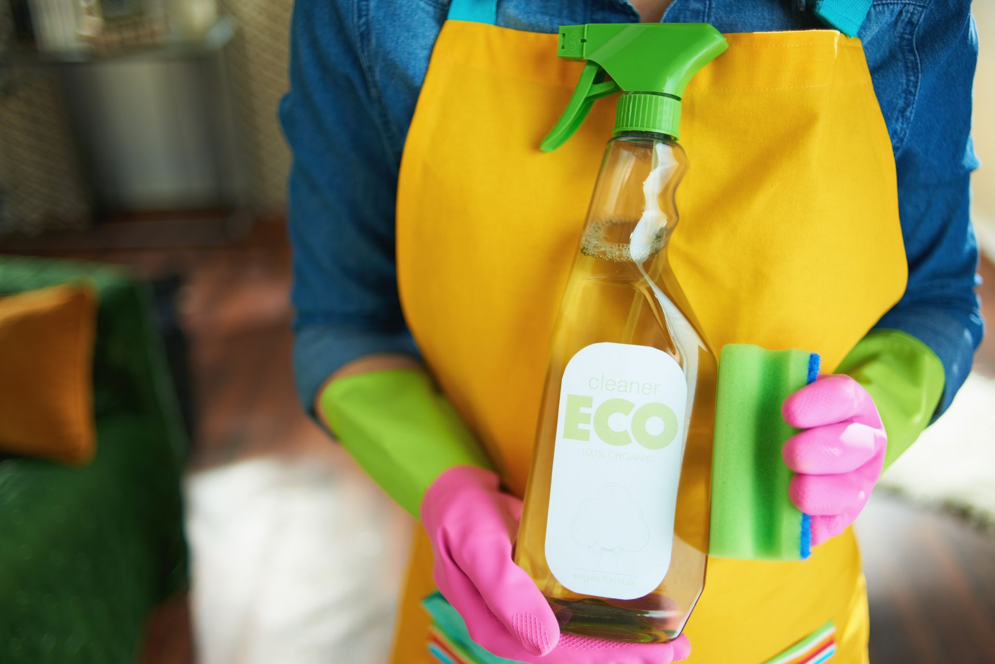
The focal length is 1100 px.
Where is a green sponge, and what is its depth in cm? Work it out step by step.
Location: (756, 455)
Opposite edges: (754, 559), (758, 348)
Size in pixels = sqrt((758 - 754)**2 + (559 - 348)**2) = 211 px
Real size ~ 9.5 cm
Distance from the camera = focal length * real size / size in pixels = 1100 * 9.5 / 211 = 49.5 cm
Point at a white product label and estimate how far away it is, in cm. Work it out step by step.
Location: (615, 471)
Opposite edges: (603, 596), (627, 343)
Size in pixels = sqrt((627 - 603)**2 + (596 - 343)**2) = 254 px
Real size ~ 11.5 cm
Distance from the camera = focal length * real size / size in pixels = 1100 * 11.5 / 254 = 49.8 cm
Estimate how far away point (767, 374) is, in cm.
49.5
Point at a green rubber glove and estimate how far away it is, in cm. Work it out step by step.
Location: (399, 430)
Opposite edges: (329, 384), (488, 466)
Size in pixels = sqrt((488 - 329)**2 + (466 - 384)**2) = 179 px
Real size ~ 10.2 cm
Distance from the camera = focal length * real size / size in pixels = 1100 * 10.2 / 179 = 62.7 cm
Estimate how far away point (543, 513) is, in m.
0.521
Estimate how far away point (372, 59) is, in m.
0.580
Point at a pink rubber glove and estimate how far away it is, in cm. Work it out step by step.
Location: (833, 452)
Opposite edges: (831, 536), (837, 375)
Size in pixels = sqrt((837 - 831)**2 + (536 - 375)**2) = 161 px
Real size ~ 7.2 cm
Distance from the camera = focal length * real size / size in pixels = 1100 * 7.2 / 161 = 49.2 cm
